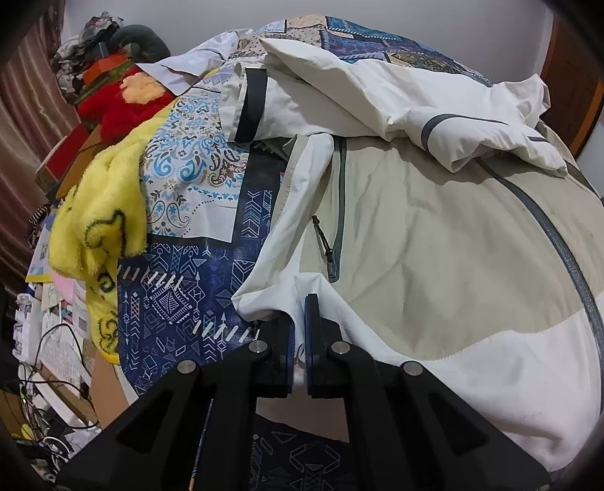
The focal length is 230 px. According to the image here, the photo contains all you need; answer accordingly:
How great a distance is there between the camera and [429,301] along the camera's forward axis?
0.421 ft

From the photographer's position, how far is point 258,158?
241mm

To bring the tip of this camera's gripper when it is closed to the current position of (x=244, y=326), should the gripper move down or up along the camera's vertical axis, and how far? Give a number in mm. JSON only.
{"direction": "down", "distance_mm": 30}

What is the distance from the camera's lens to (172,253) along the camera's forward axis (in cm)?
18.1

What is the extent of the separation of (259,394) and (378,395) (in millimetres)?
39

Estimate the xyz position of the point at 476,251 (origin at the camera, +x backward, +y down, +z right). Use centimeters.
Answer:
(-12.7, 0.6, 11.8)

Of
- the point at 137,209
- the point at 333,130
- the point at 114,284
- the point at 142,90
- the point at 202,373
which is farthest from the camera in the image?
the point at 142,90

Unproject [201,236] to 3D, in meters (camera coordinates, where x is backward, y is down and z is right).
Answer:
(-0.184, -0.006, -0.087)

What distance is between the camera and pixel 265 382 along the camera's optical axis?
0.07 metres

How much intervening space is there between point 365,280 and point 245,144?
0.19 meters

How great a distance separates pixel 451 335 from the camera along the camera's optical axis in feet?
0.36

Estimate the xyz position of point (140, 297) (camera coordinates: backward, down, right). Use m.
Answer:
(-0.172, 0.050, -0.152)

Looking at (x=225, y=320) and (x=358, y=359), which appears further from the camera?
(x=225, y=320)

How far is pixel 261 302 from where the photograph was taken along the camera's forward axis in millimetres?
125

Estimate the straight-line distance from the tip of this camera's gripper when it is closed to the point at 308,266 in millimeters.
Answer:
49

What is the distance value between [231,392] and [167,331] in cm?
15.4

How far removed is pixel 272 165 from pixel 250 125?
5.2 centimetres

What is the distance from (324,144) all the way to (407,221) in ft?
0.37

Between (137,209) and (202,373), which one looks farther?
(137,209)

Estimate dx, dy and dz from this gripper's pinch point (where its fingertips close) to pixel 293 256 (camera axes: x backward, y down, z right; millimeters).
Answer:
(-49, -24, -8)

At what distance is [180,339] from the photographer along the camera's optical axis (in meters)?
0.17

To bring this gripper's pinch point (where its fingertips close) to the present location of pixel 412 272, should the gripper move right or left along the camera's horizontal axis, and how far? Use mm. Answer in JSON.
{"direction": "right", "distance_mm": 74}

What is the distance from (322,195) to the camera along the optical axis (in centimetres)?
21.1

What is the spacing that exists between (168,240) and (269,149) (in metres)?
0.15

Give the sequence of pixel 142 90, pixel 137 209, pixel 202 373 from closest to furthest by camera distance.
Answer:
1. pixel 202 373
2. pixel 137 209
3. pixel 142 90

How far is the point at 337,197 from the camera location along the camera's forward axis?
21.1 cm

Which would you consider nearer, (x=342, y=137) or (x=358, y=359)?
(x=358, y=359)
